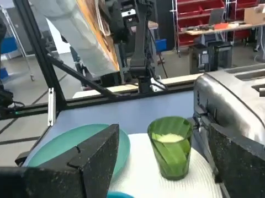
width of the small yellow-green cup @ (171, 145)?
7.1 cm.
Work out how long the small yellow-green cup @ (171, 145) is.
13.1 cm.
